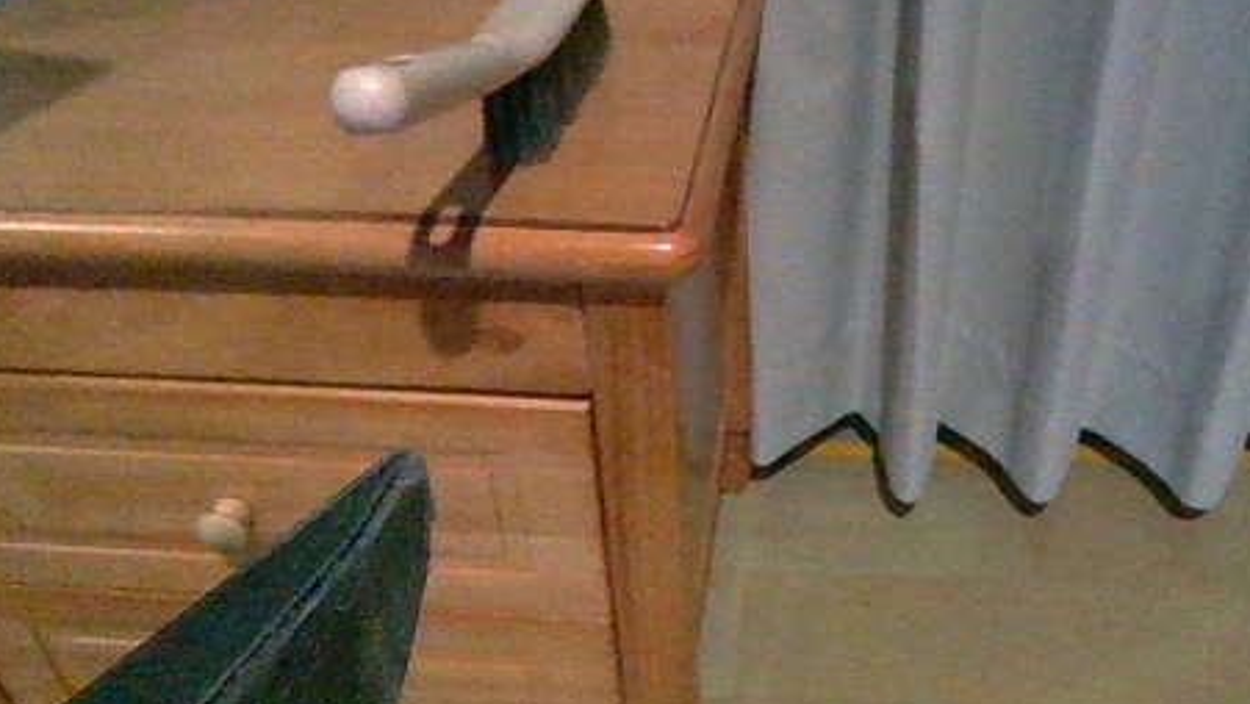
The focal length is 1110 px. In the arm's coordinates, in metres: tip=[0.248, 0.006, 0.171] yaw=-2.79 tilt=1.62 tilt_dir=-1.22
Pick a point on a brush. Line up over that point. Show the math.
Brush: at (475, 51)
Spot straight below the gripper: below the picture
Error right in the picture ≈ -0.129 m
Error up in the picture ≈ 0.336 m
Picture right, in the arm's axes = (cos(yaw), sin(yaw)) = (cos(-2.79), sin(-2.79)) = (-0.939, -0.344)
Picture up, in the arm's axes = (-sin(yaw), cos(yaw)) = (0.344, -0.939)
Move = error right × picture right + error up × picture up = -0.129 × (-0.939, -0.344) + 0.336 × (0.344, -0.939) = (0.237, -0.271) m
New position = tip + move = (0.248, 0.006) + (0.237, -0.271) = (0.485, -0.265) m
Distance to move = √(0.237² + (-0.271)²) = 0.360 m
Lined up to begin with (within 0.02 m)? 0.360 ≥ 0.02, so no
